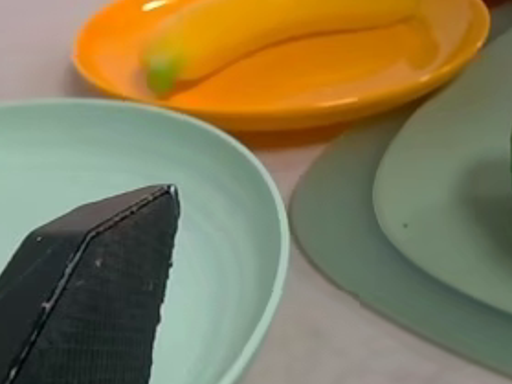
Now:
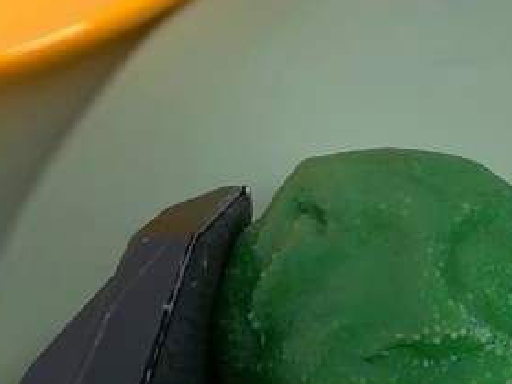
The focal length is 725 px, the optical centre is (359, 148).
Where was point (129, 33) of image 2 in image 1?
[412, 102]
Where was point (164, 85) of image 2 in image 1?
[436, 120]
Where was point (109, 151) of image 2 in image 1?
[418, 142]
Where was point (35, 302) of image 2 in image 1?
[404, 186]
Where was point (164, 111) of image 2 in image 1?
[440, 129]
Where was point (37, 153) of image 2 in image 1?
[382, 144]
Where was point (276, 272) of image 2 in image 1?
out of view
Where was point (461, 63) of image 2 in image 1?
out of view
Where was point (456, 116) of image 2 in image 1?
out of view
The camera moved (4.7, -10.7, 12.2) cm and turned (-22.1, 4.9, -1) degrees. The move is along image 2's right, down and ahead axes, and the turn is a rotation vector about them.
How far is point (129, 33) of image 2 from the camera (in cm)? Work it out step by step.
Match in image 1: (412, 102)
Lens distortion: small
Corrected for the turn = (412, 102) rotated by (22.1, -4.9, 1) degrees = (355, -200)
Disparity in y = -200 - 33 = -233 px
Pixels from centre = -200 - 148 = -348 px
Depth = (focal length * move down - pixels from centre * move ahead) / disparity = (725 * (-10.7) - (-348) * 12.2) / (-233) = (-7757.5 - (-4245.6)) / (-233) = -3511.9 / (-233) = 15.1 cm
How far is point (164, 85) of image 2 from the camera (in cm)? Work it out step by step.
Match in image 1: (436, 120)
Lens distortion: small
Corrected for the turn = (436, 120) rotated by (22.1, -4.9, 1) degrees = (380, -178)
Disparity in y = -178 - 85 = -263 px
Pixels from centre = -178 - 148 = -326 px
Depth = (focal length * move down - pixels from centre * move ahead) / disparity = (725 * (-10.7) - (-326) * 12.2) / (-263) = (-7757.5 - (-3977.2)) / (-263) = -3780.3 / (-263) = 14.4 cm
